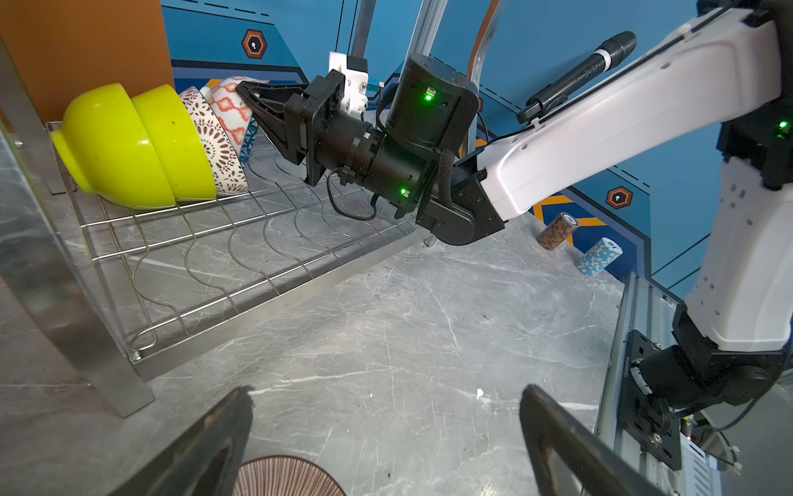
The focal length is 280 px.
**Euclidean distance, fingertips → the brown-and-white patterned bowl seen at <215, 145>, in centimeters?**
28.6 centimeters

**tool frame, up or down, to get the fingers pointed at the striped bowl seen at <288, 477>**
down

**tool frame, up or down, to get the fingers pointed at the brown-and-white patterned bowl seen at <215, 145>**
up

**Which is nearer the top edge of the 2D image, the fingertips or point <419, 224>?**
point <419, 224>

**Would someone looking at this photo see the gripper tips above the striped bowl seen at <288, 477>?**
yes

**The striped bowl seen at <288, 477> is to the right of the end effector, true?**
no

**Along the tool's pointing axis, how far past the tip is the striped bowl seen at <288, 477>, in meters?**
0.035 meters

